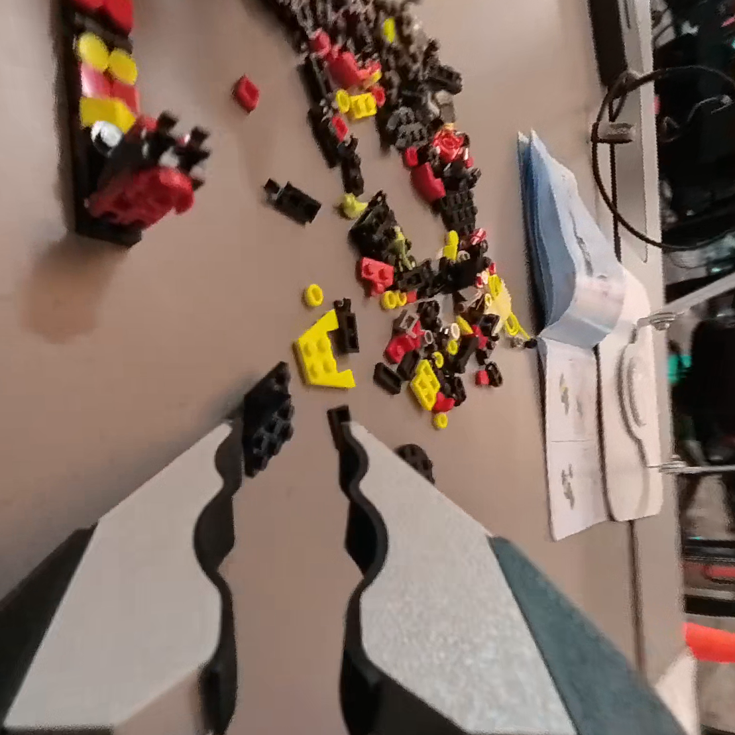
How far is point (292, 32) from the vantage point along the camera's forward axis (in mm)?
232

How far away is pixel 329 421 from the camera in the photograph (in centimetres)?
20.8

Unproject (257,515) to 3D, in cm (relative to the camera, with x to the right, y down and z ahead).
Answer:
(-3.8, 5.1, 17.1)

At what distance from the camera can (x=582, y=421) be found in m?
0.426

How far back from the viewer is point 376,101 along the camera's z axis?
0.875 feet

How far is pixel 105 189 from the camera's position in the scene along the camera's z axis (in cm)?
13.2

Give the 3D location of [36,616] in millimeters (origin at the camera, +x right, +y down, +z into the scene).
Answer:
(-48, 36, 65)

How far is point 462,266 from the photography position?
0.959 ft

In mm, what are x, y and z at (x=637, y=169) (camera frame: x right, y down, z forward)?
(266, -187, 646)

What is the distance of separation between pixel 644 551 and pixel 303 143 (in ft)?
1.561

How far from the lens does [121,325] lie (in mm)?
147

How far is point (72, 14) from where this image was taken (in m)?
0.150

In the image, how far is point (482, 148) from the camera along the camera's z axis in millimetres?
356
